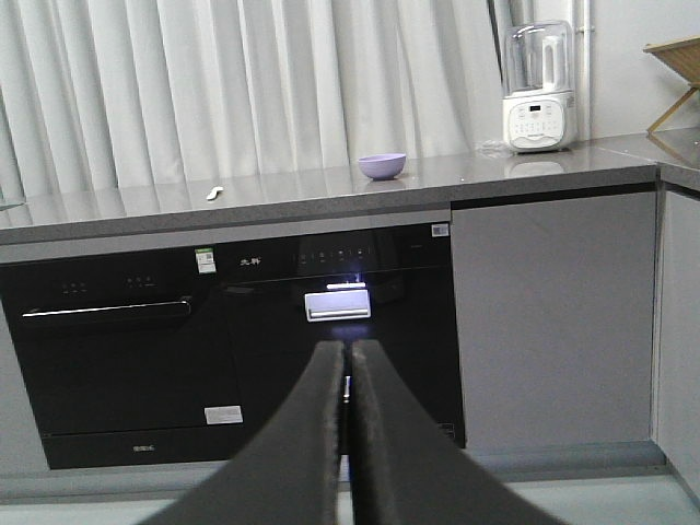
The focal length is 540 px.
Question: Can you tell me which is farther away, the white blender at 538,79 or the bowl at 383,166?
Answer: white blender

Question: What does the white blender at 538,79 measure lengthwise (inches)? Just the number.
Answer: 14.9

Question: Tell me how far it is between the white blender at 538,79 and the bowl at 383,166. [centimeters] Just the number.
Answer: 59.5

